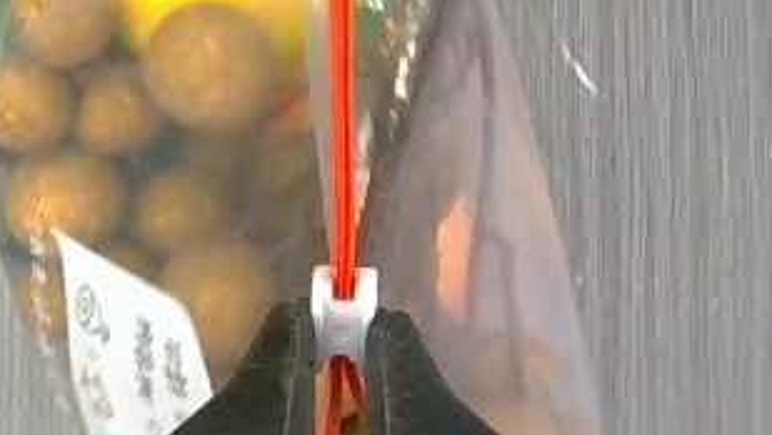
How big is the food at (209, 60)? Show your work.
Real span ≈ 2.7 cm
Edges: (194, 5), (229, 127)
Apparent span = √((229 − 194)² + (127 − 5)²) = 127 px
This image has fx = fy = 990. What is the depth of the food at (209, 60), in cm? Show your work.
Distance = focal length × real span / apparent span = 990 × 2.7 / 127 = 21.0 cm
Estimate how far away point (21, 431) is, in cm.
33.7
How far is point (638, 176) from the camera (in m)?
0.399
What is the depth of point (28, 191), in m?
0.212
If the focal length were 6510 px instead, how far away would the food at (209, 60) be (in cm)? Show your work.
Distance = focal length × real span / apparent span = 6510 × 2.7 / 127 = 138.4 cm
